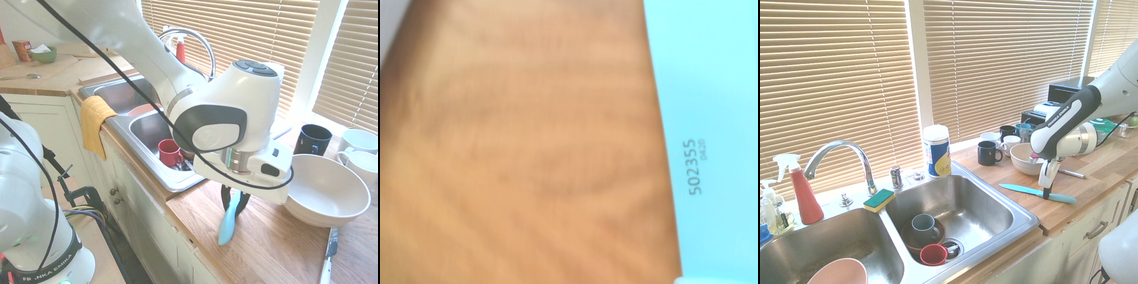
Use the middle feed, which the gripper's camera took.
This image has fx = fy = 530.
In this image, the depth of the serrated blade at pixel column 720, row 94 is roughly 14 centimeters.
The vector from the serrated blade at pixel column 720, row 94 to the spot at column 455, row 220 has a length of 8 centimeters.
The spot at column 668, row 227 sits 14 centimeters from the camera.
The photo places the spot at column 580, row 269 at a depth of 15 centimeters.
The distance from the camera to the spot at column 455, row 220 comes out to 15 centimeters.
